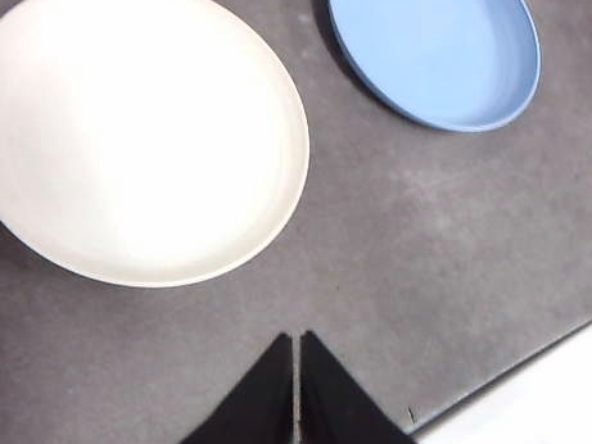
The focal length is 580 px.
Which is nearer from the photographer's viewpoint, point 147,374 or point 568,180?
point 147,374

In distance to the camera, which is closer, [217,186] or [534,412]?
[217,186]

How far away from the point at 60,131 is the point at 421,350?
27.2 cm

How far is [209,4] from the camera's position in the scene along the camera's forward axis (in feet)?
1.277

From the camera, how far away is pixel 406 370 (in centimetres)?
39.1

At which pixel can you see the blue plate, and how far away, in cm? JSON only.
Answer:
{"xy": [433, 21], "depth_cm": 49.6}

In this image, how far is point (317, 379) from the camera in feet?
0.326

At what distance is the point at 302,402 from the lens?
0.111 metres

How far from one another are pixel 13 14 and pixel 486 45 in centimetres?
37.6

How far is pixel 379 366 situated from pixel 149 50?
10.19 inches

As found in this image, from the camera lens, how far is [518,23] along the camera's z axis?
51.6cm

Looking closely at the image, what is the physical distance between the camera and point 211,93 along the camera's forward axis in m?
0.398

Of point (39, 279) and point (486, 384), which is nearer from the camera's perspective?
point (39, 279)

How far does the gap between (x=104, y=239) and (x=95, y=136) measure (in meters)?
0.067

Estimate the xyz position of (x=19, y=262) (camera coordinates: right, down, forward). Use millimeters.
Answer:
(-151, 22, 321)

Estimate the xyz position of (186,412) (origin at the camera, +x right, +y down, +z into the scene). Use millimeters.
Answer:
(-61, 107, 331)

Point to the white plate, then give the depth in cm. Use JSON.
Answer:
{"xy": [131, 131], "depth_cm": 36.8}

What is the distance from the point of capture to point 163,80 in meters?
0.387

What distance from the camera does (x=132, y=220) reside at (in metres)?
0.349
